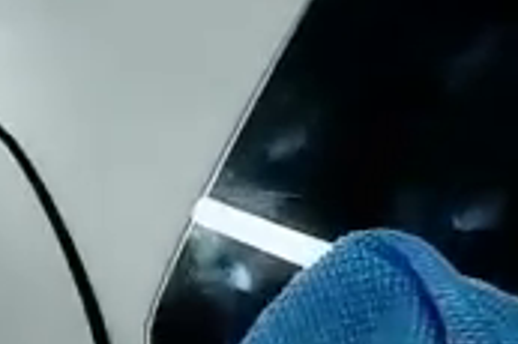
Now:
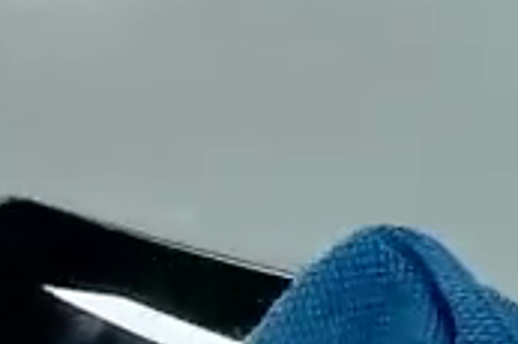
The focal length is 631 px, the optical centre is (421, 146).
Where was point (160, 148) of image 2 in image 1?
out of view
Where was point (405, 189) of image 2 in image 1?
out of view
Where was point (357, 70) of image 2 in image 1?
out of view
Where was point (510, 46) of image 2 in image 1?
out of view
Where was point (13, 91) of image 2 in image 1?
out of view
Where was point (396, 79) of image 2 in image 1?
out of view
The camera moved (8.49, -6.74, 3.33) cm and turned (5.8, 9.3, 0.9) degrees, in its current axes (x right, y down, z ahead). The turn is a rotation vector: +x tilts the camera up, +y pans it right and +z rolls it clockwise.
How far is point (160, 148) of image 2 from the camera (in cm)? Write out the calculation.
Match in image 1: out of view, so can't triangulate
Estimated depth ≈ 19.2 cm
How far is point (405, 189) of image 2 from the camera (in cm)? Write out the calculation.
Match in image 1: out of view, so can't triangulate
Estimated depth ≈ 17.1 cm
